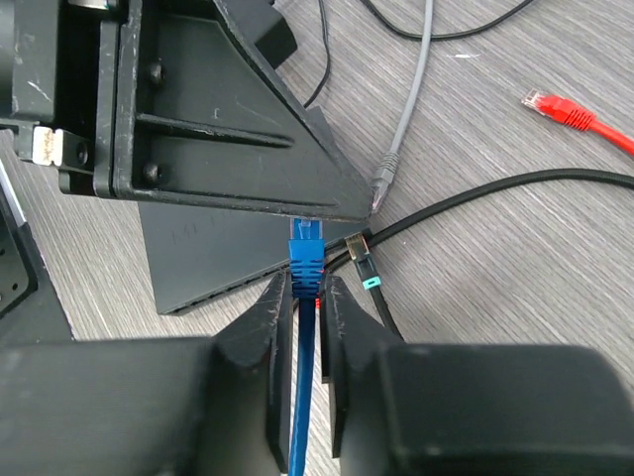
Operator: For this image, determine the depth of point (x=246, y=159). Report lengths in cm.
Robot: about 12.9 cm
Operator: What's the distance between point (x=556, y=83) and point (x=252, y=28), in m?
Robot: about 0.221 m
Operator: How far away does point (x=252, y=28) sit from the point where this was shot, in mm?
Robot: about 296 mm
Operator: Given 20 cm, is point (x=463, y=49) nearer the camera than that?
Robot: no
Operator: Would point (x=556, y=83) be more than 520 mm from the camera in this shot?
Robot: no
